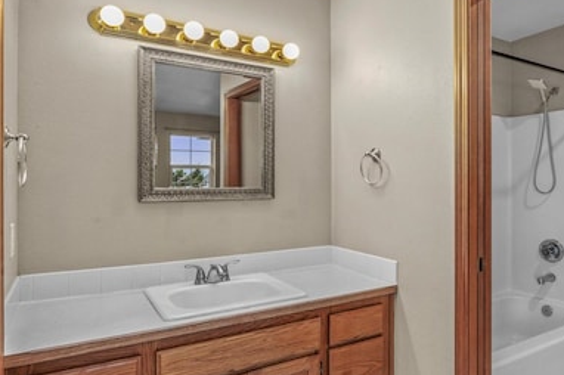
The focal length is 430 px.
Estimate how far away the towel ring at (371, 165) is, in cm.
223.8
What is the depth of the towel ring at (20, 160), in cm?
164.7
